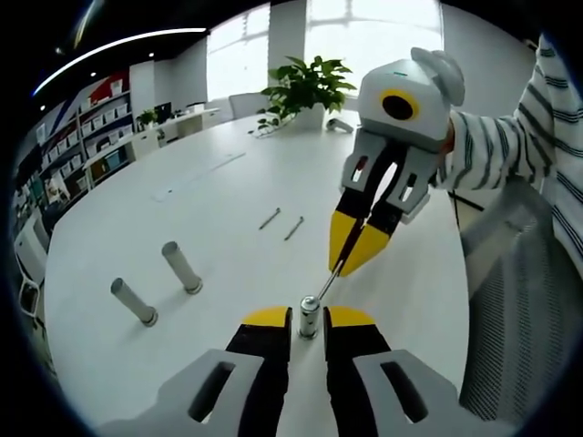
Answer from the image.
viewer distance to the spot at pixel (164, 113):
229.8 cm.
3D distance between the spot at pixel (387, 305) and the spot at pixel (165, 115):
384.7 cm.
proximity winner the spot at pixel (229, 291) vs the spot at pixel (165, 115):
The spot at pixel (229, 291).
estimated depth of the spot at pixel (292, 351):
14.7 cm.
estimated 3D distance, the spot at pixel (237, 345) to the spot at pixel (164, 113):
383.4 cm.
